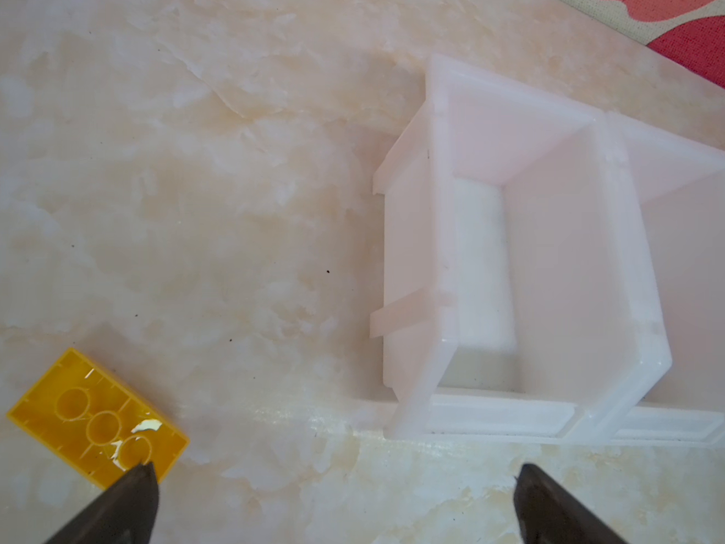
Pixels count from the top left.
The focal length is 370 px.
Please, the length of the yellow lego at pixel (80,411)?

6.4 cm.

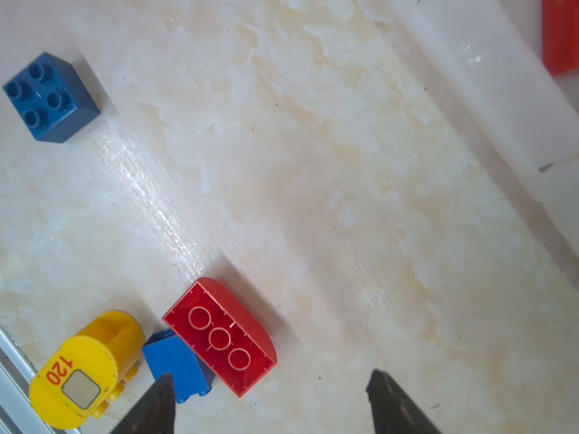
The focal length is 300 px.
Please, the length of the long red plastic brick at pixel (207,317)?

6.4 cm.

